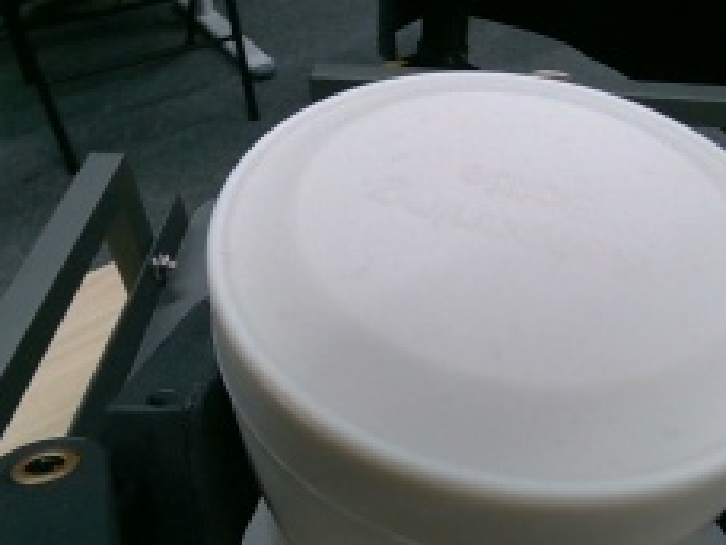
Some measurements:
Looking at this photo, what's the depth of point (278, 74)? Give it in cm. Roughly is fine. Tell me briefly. 236 centimeters, roughly.
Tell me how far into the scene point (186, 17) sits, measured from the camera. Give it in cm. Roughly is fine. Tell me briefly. 266 centimeters or so.
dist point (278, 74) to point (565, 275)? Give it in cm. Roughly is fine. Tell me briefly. Around 240 centimeters.
